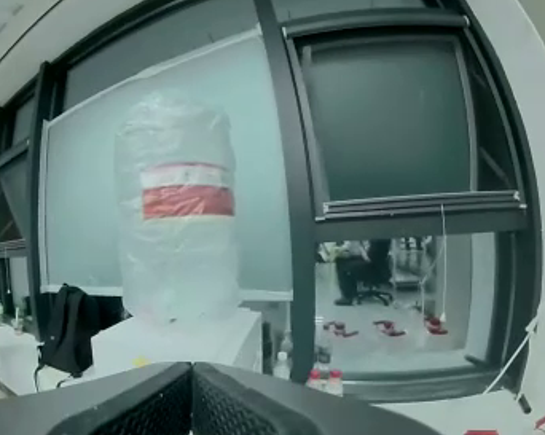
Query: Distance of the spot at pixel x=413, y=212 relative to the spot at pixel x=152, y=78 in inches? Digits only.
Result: 52.9
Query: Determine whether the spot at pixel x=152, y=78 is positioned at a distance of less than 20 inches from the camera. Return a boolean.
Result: False
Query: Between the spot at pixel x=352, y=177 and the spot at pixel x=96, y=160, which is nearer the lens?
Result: spot at pixel x=352, y=177
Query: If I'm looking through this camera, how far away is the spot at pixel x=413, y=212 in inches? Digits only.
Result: 33.1
